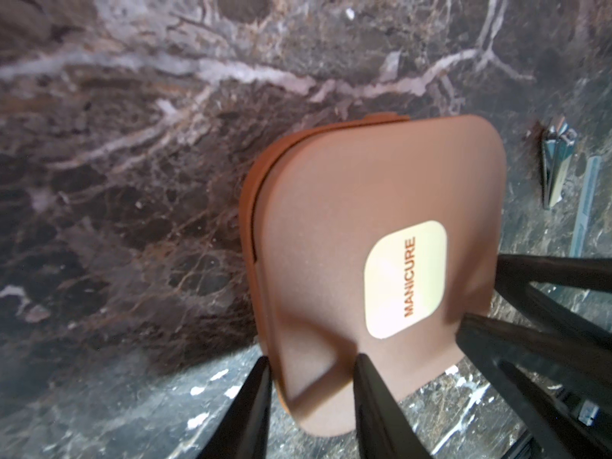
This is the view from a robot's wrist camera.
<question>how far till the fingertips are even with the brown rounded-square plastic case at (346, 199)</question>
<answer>0.9 centimeters</answer>
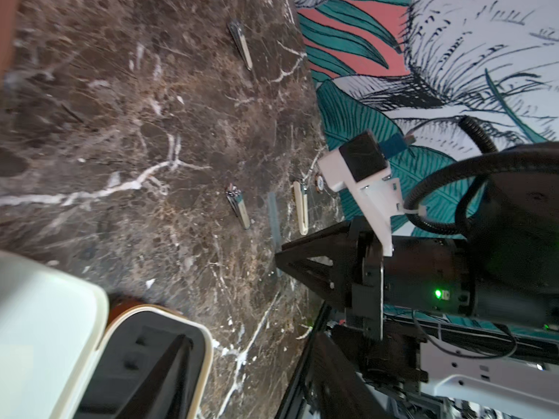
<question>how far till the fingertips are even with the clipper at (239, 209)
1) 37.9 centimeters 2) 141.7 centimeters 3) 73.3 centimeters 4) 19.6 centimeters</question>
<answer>4</answer>
